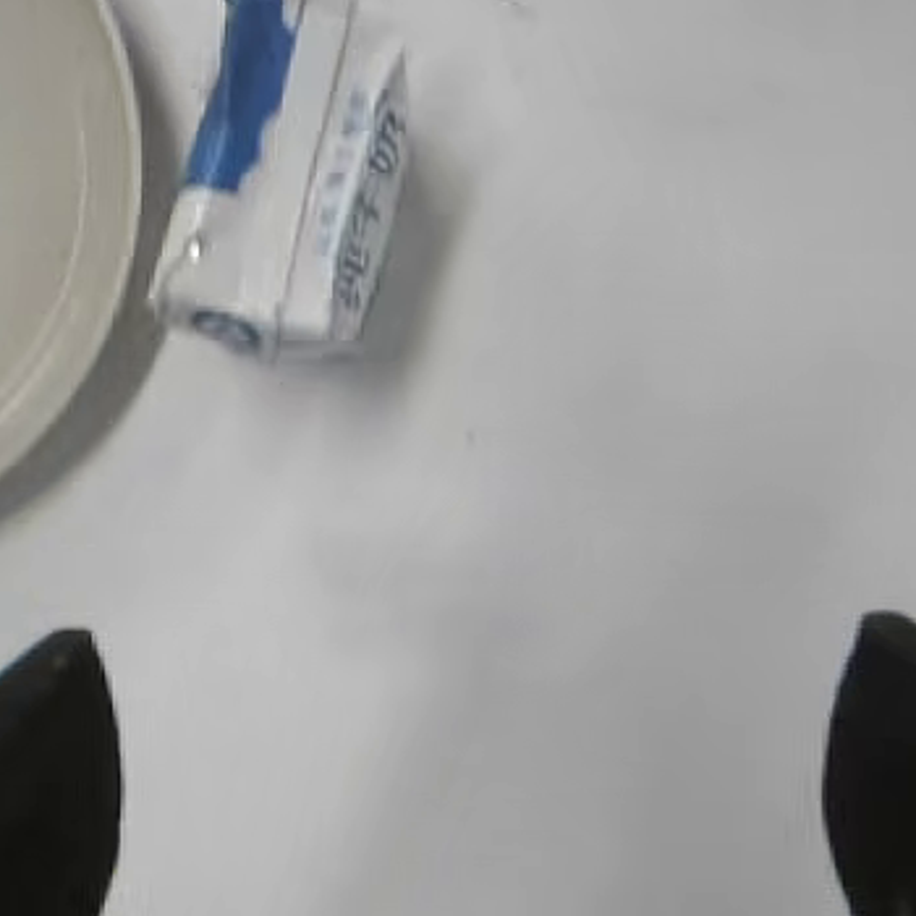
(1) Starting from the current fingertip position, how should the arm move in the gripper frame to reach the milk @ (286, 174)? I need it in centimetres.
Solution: 3.4 to the left, 2.2 up, 14.5 forward
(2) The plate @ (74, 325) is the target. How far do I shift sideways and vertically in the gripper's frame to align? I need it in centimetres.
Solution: 10.0 to the left, 3.1 down
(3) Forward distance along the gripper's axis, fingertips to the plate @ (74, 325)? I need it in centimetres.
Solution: 21.5
